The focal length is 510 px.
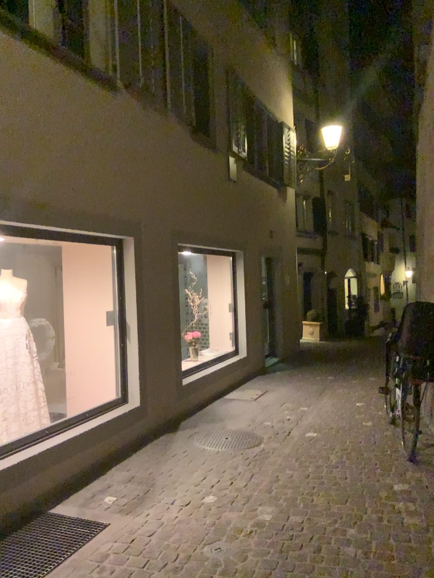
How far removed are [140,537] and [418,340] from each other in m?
2.58

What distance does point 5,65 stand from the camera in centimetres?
351

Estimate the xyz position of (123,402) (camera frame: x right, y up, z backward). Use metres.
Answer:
(-0.91, -1.11, -4.97)

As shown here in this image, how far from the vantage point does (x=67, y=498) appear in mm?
3769

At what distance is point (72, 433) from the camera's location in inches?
165

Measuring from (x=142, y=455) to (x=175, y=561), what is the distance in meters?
1.75

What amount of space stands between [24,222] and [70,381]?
5.15 feet

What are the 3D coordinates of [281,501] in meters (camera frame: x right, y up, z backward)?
(0.45, -1.49, -3.59)

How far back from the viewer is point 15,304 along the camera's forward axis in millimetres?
4672

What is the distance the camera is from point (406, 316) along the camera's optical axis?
4.20m

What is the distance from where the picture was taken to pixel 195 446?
4.87 metres

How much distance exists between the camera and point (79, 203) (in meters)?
4.30

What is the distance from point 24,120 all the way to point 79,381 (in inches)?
89.9

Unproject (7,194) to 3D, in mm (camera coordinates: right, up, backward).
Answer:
(-1451, 657, -3535)

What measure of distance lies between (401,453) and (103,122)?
3.88m

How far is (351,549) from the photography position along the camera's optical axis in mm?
2921

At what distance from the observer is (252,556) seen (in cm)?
292

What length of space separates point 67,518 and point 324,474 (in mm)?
1929
